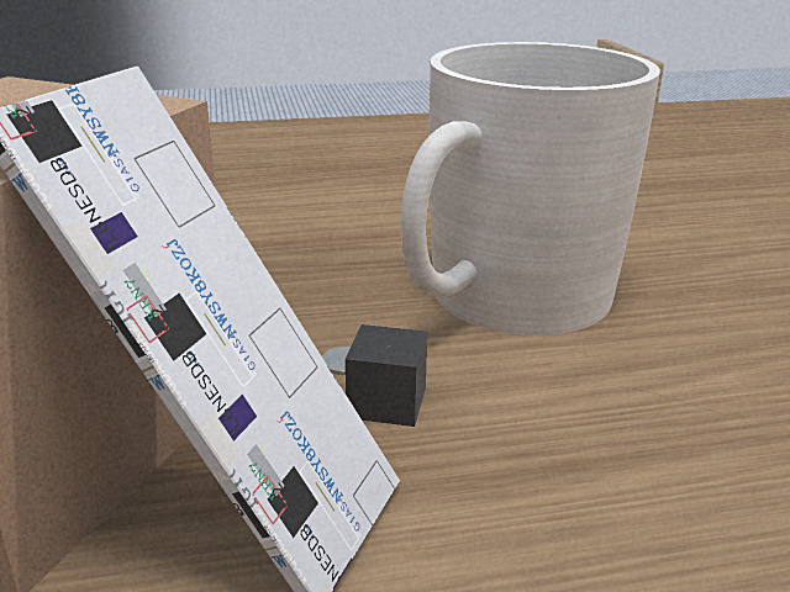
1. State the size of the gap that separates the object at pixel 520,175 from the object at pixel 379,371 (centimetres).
2.5 cm
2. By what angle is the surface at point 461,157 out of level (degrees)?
88°
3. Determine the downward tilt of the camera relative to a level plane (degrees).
27°
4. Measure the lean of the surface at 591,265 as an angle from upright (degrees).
4°
